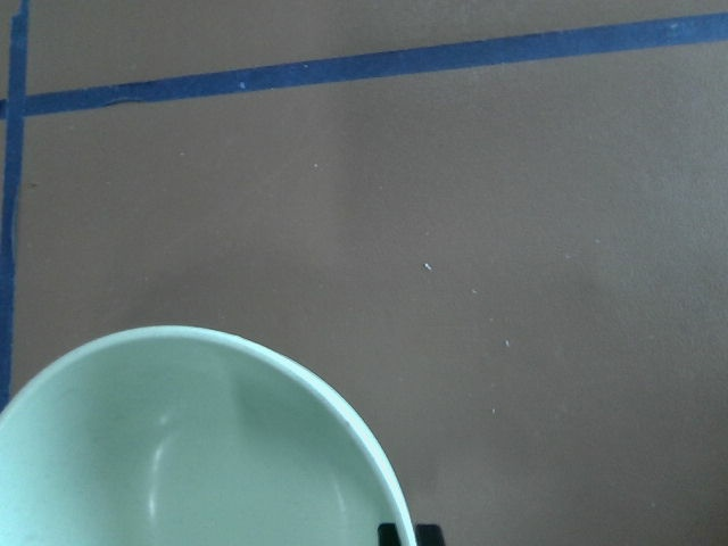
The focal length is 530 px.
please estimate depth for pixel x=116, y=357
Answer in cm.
Relative to the camera, pixel x=116, y=357 sits at a depth of 17.3 cm.
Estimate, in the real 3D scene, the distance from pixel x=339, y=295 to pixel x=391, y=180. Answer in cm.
The 3D distance between pixel x=339, y=295 and pixel x=391, y=180 comes to 4.9 cm.
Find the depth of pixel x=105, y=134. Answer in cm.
The camera is separated from pixel x=105, y=134 by 23.2 cm.
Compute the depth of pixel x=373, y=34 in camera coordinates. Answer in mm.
From where the picture was taken, pixel x=373, y=34 is about 209 mm away.
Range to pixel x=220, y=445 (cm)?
From where the picture was taken, pixel x=220, y=445 is about 18.7 cm away.
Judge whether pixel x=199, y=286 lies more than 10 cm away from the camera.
Yes.
